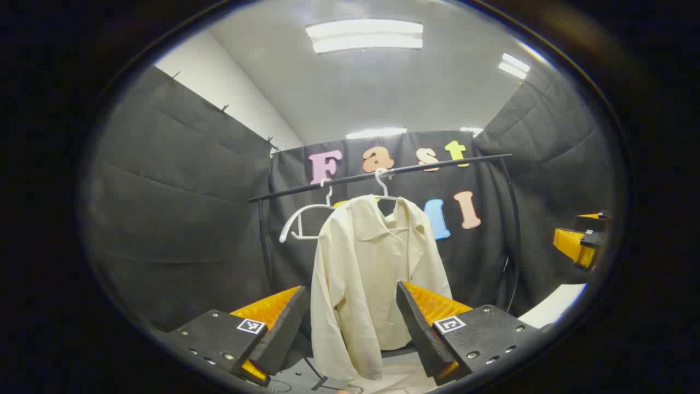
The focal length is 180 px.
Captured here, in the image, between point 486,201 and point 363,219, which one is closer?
point 363,219

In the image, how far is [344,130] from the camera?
263.4 cm

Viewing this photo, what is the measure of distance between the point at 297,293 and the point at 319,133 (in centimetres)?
289.4

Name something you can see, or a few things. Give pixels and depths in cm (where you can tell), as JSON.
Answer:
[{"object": "white hanger", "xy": [383, 186]}, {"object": "plain cream shirt", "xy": [371, 273], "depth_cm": 37.1}]

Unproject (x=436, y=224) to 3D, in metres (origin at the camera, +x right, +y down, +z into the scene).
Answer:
(0.535, 0.177, 0.967)

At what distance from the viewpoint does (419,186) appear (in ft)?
3.586

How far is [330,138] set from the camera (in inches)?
110.30

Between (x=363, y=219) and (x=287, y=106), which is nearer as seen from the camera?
(x=363, y=219)

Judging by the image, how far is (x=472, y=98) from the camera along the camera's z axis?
1.653 meters

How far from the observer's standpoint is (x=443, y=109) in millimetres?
2038

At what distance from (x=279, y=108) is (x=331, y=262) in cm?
257.7

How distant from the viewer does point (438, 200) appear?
1021 mm

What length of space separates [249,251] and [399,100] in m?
2.588

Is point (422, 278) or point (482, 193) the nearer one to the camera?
point (422, 278)

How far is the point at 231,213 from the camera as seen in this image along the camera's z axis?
874mm

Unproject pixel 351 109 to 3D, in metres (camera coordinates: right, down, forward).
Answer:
(0.048, -1.464, 2.212)

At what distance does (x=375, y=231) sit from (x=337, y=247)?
0.342 ft

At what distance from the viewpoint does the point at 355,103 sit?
2.104 meters
